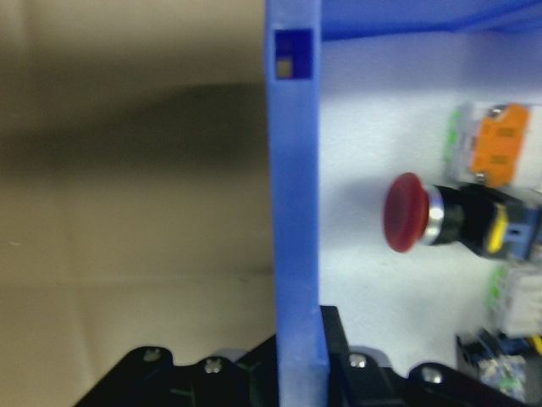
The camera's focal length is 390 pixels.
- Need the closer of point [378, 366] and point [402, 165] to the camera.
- point [378, 366]
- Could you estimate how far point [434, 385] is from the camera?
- 10.0 cm
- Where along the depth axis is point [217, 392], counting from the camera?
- 9.9 cm
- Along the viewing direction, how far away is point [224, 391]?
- 9.9 cm
